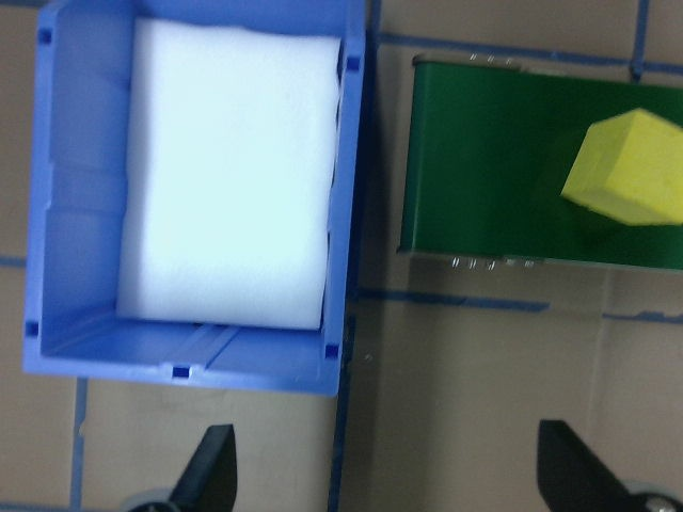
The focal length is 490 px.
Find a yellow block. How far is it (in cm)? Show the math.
Position in the image: (626, 170)
Opposite edges: (622, 114), (622, 221)
Span in pixels = 221 - 114 = 107 px
Actual span ≈ 8.1 cm
Depth = focal length × actual span / span in pixels = 490 × 8.1 / 107 = 37.1 cm
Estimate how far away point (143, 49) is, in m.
0.408
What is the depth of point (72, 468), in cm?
46.1
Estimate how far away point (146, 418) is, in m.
0.458
